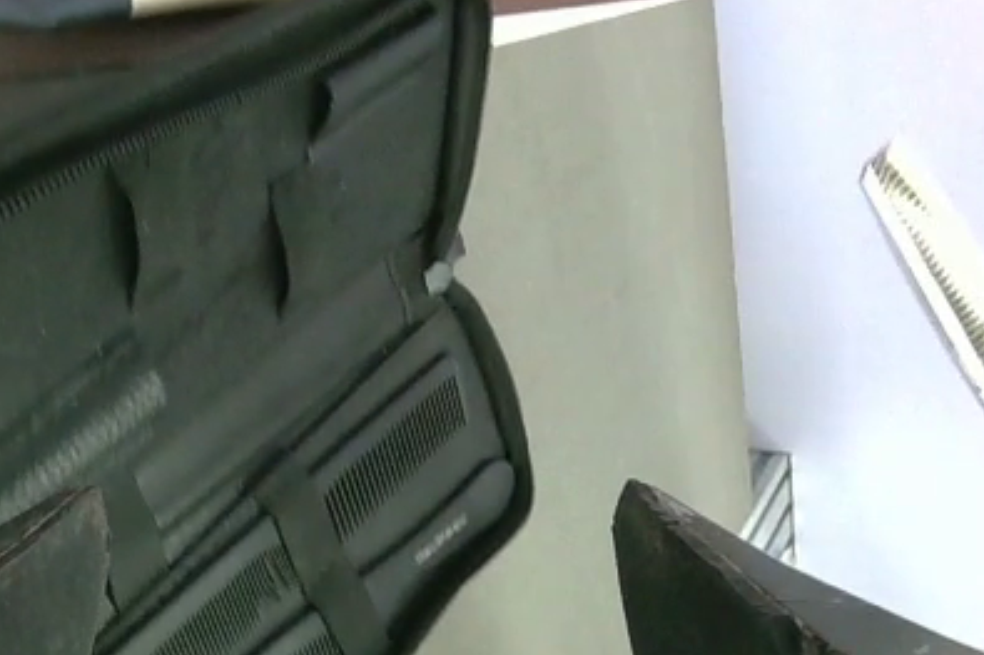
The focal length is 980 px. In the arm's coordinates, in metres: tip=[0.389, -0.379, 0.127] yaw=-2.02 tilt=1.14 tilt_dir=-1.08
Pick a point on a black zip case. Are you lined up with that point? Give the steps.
Black zip case: pixel (180, 300)
Where the gripper would land if lowered vertically: (28, 467)
Offset right in the picture ≈ 0.037 m
Offset up in the picture ≈ 0.037 m
Picture right, in the arm's axes = (cos(yaw), sin(yaw)) = (cos(-2.02), sin(-2.02)) = (-0.434, -0.901)
Picture up, in the arm's axes = (-sin(yaw), cos(yaw)) = (0.901, -0.434)
Move = offset right · picture right + offset up · picture up = 0.037 · (-0.434, -0.901) + 0.037 · (0.901, -0.434) = (0.017, -0.049) m
New position = tip + move = (0.389, -0.379) + (0.017, -0.049) = (0.406, -0.428) m
Distance to move = √(0.017² + (-0.049)²) = 0.052 m
Lined up (within 0.02 m)? 0.052 ≥ 0.02, so no
